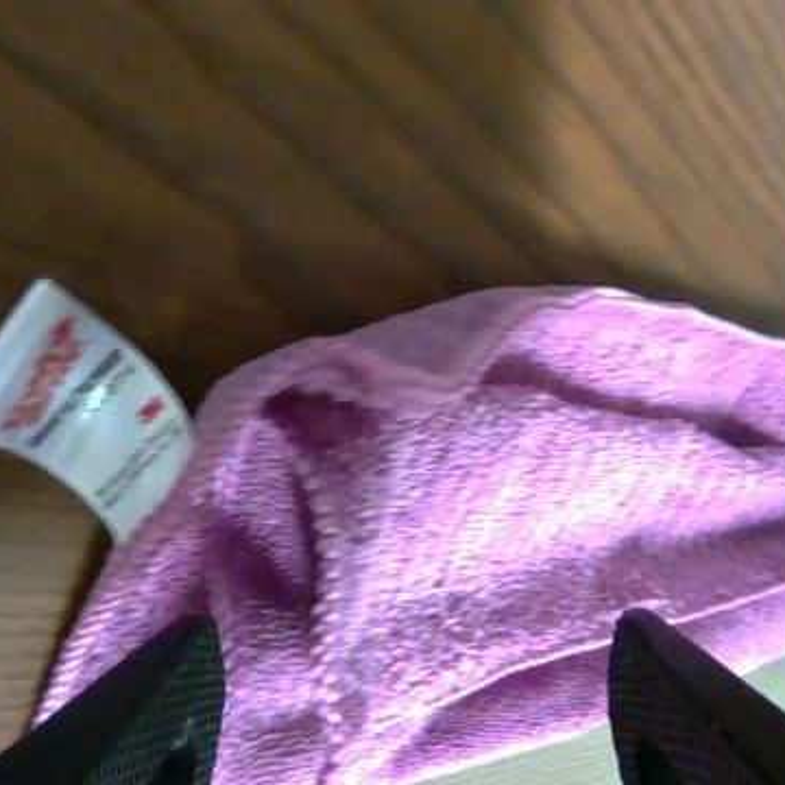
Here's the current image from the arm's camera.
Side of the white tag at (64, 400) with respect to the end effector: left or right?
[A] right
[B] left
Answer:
[B]
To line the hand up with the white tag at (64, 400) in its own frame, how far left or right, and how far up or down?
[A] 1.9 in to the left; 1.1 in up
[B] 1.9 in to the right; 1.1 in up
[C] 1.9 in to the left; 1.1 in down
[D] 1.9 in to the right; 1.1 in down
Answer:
[A]
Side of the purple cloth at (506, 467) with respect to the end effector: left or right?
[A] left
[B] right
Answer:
[B]
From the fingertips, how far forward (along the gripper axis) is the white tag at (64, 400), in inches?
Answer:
0.7 in
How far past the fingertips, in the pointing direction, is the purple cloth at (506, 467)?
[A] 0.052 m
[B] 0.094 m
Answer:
[A]
